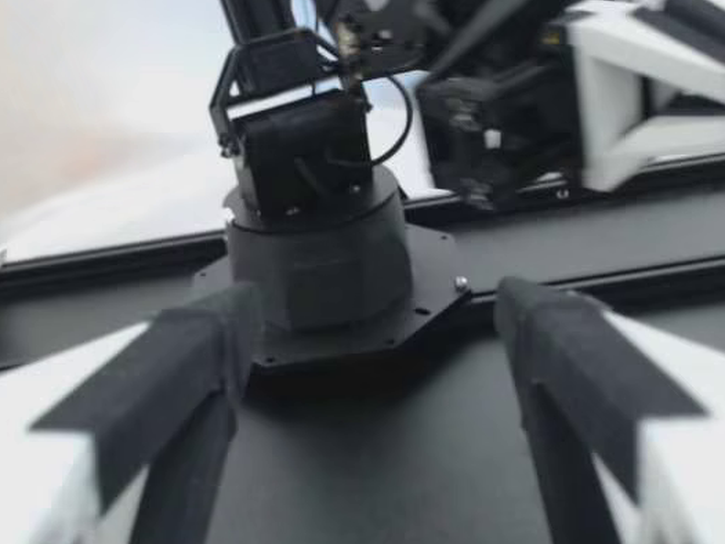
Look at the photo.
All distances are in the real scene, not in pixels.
Determine the distance from the spot at (332,278) to the spot at (334,126). Reply in plain English.
Around 9.9cm.
What's the depth of the spot at (301,496) in this frame? Reply in plain English.
I'd estimate 48.5cm.
How far is the spot at (323,115) from where the picture was taken? Reply in plain English.
55.2cm, roughly.
